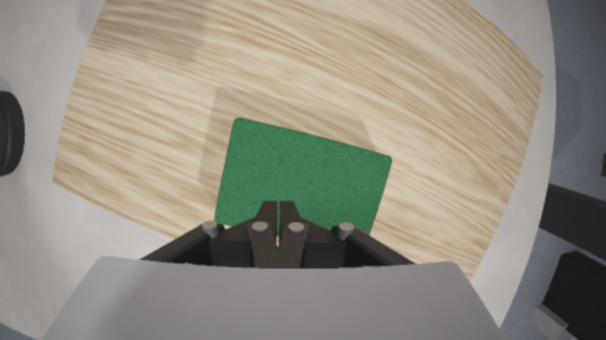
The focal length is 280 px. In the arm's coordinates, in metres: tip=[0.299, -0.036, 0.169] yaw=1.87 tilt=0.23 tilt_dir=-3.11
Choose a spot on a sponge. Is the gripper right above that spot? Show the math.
Sponge: at (300, 176)
Going straight down, the gripper lands at: (271, 183)
Offset right in the image ≈ 0.019 m
Offset up in the image ≈ 0.005 m
Image right, in the arm's axes = (cos(yaw), sin(yaw)) = (cos(1.87), sin(1.87)) = (-0.295, 0.956)
Image up, in the arm's axes = (-sin(yaw), cos(yaw)) = (-0.956, -0.295)
Move = offset right × image right + offset up × image up = 0.019 × (-0.295, 0.956) + 0.005 × (-0.956, -0.295) = (-0.010, 0.017) m
Target = tip + move = (0.299, -0.036) + (-0.010, 0.017) = (0.289, -0.019) m
Distance to move = √((-0.010)² + 0.017²) = 0.01972 m
Lined up (within 0.02 m)? 0.01972 < 0.02, so yes
